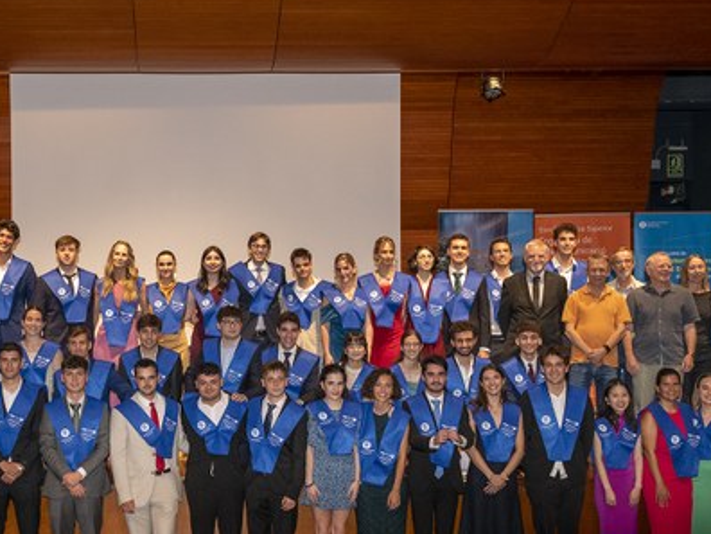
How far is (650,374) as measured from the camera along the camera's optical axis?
25.5 ft

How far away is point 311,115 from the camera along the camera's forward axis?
1031 centimetres

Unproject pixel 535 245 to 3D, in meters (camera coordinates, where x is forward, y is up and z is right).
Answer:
(7.71, 0.15, 1.27)

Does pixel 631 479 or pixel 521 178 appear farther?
pixel 521 178

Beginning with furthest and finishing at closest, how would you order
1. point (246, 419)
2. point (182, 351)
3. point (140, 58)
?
1. point (140, 58)
2. point (182, 351)
3. point (246, 419)

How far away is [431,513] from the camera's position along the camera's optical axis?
6813 mm

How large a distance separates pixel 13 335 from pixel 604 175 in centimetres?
659

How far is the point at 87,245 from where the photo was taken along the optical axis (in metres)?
9.96

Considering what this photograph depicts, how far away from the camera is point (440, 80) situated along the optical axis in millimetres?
10790

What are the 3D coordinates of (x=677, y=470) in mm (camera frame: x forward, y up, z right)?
(6864, -1285, 2011)

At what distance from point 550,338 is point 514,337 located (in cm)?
25

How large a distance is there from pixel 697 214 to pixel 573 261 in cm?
340

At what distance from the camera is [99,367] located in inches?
278

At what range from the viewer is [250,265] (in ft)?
26.6

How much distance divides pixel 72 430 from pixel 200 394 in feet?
2.80

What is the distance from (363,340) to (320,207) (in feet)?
11.5

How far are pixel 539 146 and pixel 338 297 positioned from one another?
4120 mm

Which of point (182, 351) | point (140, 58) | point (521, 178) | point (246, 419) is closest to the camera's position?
point (246, 419)

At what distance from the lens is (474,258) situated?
36.7 ft

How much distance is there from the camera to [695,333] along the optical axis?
7.77m

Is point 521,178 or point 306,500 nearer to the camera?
point 306,500

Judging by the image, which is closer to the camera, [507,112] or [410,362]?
[410,362]

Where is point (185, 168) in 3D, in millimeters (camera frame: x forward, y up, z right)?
(10114, 969, -1657)
